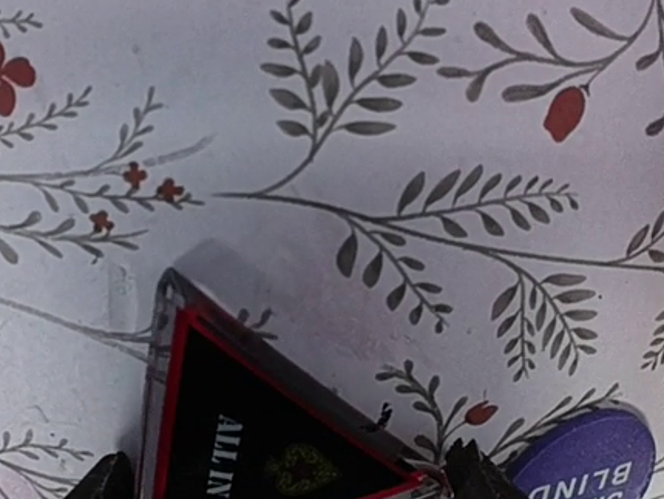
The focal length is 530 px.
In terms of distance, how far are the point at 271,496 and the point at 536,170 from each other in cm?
7.8

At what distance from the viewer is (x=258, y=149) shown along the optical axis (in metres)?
0.083

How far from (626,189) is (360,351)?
0.061m

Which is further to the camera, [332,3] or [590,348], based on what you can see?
[590,348]

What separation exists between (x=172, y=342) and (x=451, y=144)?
57 mm

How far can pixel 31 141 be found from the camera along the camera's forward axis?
0.254 feet

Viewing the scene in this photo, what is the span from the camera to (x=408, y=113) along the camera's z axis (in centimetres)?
8.5

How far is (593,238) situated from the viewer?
95 mm

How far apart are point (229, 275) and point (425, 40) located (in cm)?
5.1

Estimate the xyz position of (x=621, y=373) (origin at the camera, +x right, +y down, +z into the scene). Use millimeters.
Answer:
(65, 28, 104)

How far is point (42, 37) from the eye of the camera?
7.3 centimetres

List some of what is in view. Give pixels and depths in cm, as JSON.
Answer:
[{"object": "black triangle", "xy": [249, 461], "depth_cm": 9.0}]

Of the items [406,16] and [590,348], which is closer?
[406,16]

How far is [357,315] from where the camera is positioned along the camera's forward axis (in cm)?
9.2

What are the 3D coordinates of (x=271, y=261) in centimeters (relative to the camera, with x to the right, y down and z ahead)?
(-1.0, 0.2, 8.8)

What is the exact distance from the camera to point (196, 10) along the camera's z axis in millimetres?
76

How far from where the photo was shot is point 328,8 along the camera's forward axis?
3.11 inches
